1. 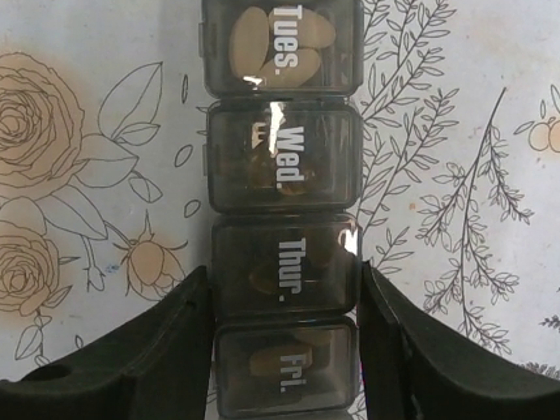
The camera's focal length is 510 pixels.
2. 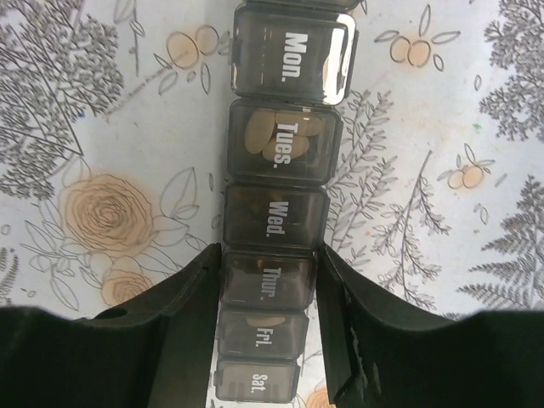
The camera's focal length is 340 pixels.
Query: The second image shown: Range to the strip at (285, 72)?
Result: around 108 mm
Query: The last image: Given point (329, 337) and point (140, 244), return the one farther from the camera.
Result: point (140, 244)
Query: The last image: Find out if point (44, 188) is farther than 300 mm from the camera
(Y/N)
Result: N
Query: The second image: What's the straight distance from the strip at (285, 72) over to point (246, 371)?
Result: around 130 mm
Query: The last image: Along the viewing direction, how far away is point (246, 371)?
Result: around 155 mm
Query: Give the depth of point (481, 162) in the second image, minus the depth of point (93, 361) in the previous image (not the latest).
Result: 67 mm
